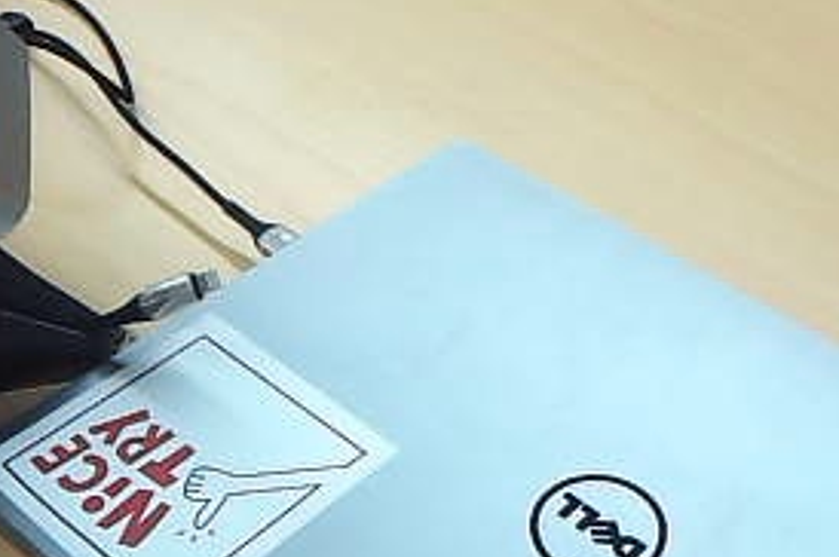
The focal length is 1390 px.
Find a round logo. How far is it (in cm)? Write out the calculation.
Position in the image: (595, 521)
Opposite edges: (531, 529), (665, 529)
Size in the image = 665 - 531 = 134 px
True size ≈ 4.0 cm
Depth = focal length * true size / size in the image = 1390 * 4.0 / 134 = 41.5 cm
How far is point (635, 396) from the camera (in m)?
0.447
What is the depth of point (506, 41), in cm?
63.6
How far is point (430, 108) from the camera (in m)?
0.595
